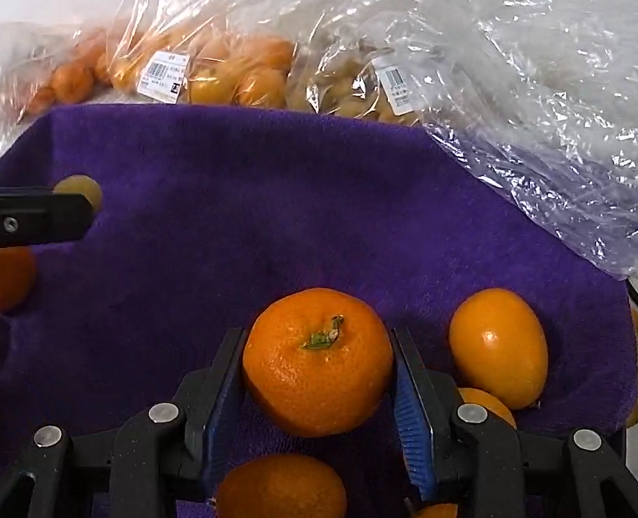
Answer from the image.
Input: how far away is the surface at (498,199) from the mandarin @ (318,359)
(Unit: mm) Answer in JSON.
Output: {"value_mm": 101}
Input: Tell me how far into the scene the surface at (555,486) sits, measured from the camera. (Unit: mm) Answer in JSON.
Output: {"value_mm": 63}
Input: Estimate the distance from the camera to the mandarin @ (318,359). (Unit: mm) Answer in JSON.
Output: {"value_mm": 94}
Input: Please tell me the depth of the surface at (498,199) as seen from the camera. (Unit: mm) Answer in JSON.
Output: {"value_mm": 147}
